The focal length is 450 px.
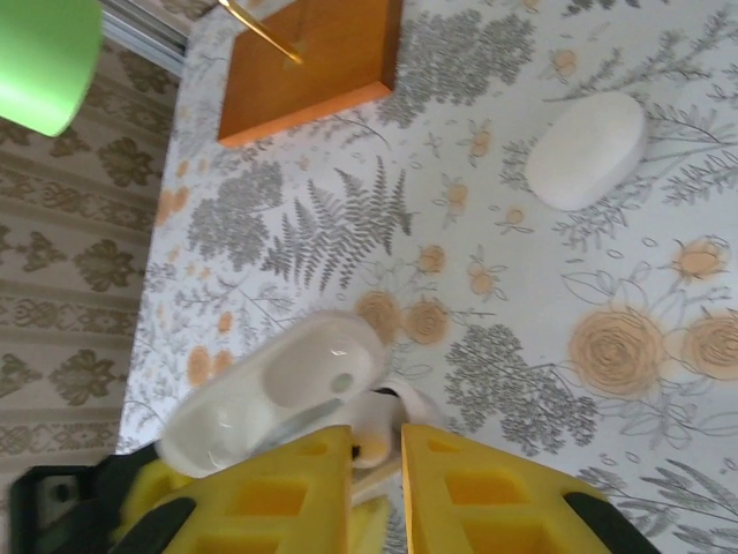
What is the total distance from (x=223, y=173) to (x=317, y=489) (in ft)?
1.48

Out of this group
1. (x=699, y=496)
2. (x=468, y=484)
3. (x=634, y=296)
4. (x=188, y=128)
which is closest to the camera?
(x=468, y=484)

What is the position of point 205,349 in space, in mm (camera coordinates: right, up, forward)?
(-159, -69, 428)

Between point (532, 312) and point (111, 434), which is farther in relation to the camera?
point (111, 434)

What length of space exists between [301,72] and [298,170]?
0.274 ft

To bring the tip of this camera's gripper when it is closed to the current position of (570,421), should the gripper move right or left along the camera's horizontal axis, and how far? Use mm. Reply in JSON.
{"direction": "right", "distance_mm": 95}

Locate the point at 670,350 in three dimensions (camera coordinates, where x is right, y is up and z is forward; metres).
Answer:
(0.133, -0.033, 0.198)

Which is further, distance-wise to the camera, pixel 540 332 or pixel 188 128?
pixel 188 128

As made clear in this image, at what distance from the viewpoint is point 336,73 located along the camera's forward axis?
356mm

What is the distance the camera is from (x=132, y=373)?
515 mm

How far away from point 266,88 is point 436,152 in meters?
0.20

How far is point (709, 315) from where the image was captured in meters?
0.19

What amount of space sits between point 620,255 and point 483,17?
186mm

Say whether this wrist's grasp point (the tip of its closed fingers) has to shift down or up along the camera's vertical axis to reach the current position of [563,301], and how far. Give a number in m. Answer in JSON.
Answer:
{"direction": "up", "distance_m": 0.023}

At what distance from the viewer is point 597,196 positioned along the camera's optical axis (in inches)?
8.74

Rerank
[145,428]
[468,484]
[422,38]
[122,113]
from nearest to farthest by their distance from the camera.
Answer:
[468,484], [422,38], [145,428], [122,113]

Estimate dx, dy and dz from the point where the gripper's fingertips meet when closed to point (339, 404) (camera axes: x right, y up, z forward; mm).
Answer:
(-9, 6, 12)

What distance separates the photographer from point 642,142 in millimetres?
205

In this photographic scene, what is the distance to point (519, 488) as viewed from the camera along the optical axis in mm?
67

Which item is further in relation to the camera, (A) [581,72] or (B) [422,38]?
(B) [422,38]

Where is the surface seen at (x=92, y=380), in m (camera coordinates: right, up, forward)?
(-0.352, -0.130, 0.561)

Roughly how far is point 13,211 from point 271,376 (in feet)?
1.86

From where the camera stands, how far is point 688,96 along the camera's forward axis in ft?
0.70

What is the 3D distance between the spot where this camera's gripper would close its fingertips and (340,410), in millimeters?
14

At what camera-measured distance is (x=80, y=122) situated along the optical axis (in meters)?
0.56

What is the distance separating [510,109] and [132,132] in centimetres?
54.3

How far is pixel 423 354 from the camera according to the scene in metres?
0.28
